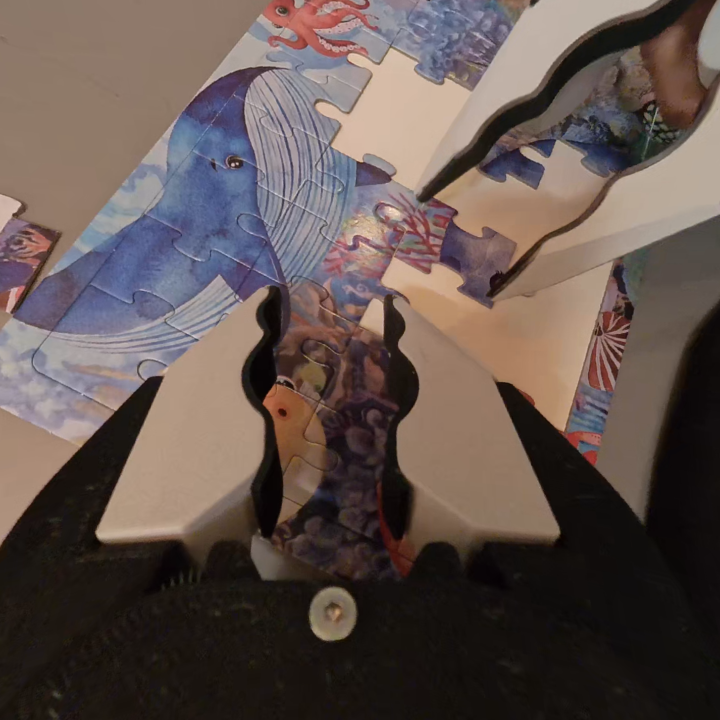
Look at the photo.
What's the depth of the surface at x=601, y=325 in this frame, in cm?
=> approx. 18.5 centimetres
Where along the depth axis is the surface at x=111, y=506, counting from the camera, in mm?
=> approx. 66 millimetres
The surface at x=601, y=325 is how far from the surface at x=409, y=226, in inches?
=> approx. 3.8 inches
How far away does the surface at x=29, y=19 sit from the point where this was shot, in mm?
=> approx. 157 millimetres
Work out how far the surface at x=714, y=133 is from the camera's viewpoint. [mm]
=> approx. 107 millimetres
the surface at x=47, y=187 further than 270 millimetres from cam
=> no
